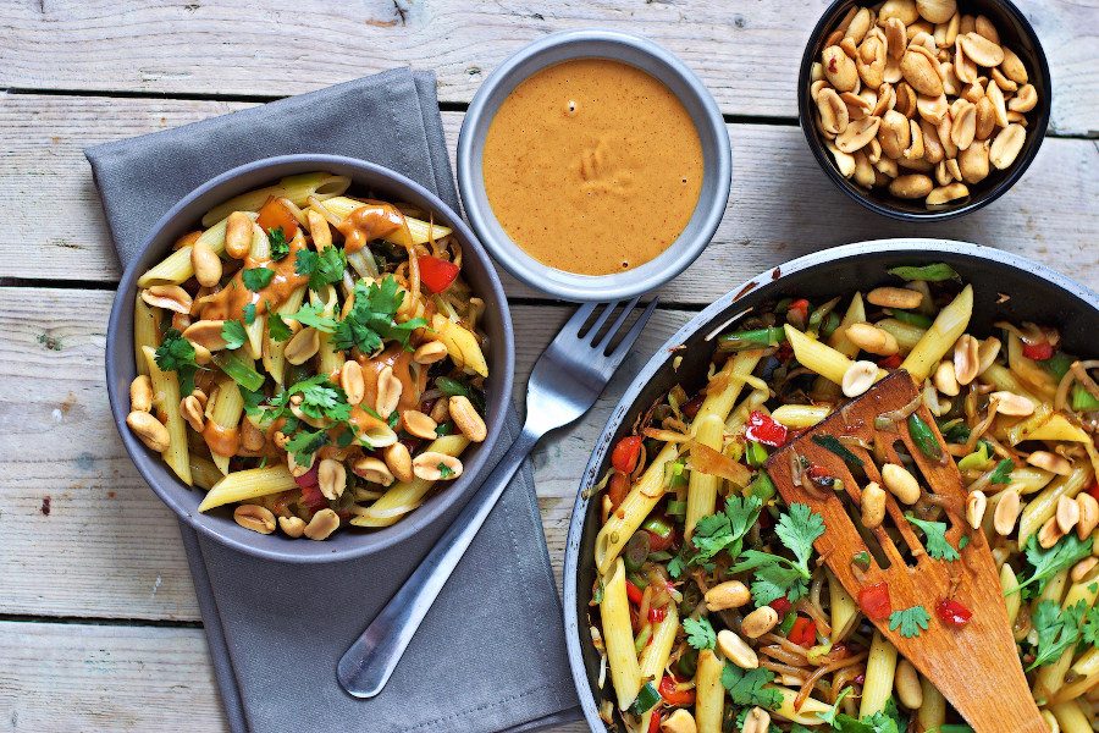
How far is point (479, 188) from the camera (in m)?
0.874
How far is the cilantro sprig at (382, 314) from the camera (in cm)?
82.6
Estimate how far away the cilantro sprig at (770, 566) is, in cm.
86.5
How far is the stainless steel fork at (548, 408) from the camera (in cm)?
90.6
